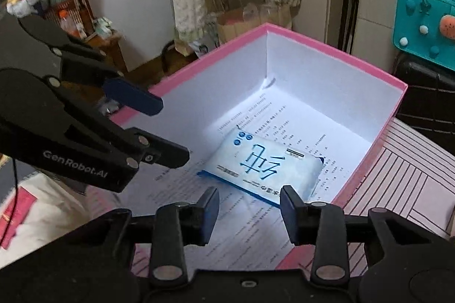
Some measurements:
Input: What's the end-to-end length of the white-and-blue soft tissue pack?
Output: 119 millimeters
Input: Range to the white-and-blue soft tissue pack?
Output: 303 millimeters
Input: distance from the white-and-blue soft tissue pack at (264,167) to the pink-rimmed white box at (327,49)?
Output: 155 millimeters
Input: Report the depth value at the pink-rimmed white box.
Output: 304 millimeters
